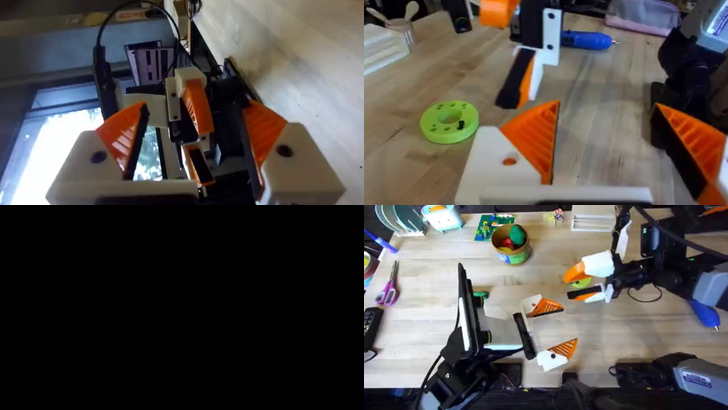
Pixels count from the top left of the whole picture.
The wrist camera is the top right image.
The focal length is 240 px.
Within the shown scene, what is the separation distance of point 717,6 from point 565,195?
1.180 ft

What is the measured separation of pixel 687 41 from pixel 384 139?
18.96 inches

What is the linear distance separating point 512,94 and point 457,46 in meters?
0.45

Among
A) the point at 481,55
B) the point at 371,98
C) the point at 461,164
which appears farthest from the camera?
the point at 481,55

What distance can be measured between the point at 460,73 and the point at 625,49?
45.3cm

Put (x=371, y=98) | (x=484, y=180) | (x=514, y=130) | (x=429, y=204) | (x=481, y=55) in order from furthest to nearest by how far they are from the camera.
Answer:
(x=481, y=55) → (x=371, y=98) → (x=429, y=204) → (x=514, y=130) → (x=484, y=180)

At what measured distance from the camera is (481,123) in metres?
0.41

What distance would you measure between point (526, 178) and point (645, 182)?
0.30m

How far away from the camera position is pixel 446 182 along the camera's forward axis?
1.054ft

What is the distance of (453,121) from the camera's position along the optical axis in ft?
1.31

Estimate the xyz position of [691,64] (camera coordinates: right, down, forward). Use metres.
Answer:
(0.216, -0.056, 0.365)

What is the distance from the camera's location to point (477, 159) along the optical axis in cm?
11.0

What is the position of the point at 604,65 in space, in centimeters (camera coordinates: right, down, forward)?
(14.5, -9.1, 61.0)

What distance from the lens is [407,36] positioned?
58.9cm

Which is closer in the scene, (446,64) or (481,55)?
(446,64)

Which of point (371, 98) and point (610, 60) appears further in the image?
point (610, 60)

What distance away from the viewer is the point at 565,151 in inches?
15.03

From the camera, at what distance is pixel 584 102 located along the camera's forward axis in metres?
0.48

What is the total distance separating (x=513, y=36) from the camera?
309 millimetres

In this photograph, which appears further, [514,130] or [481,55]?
[481,55]

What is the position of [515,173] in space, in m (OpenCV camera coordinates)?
(-0.013, 0.030, 0.103)

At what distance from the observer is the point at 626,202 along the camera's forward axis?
0.264 ft

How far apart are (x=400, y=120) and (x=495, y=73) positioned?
0.694ft
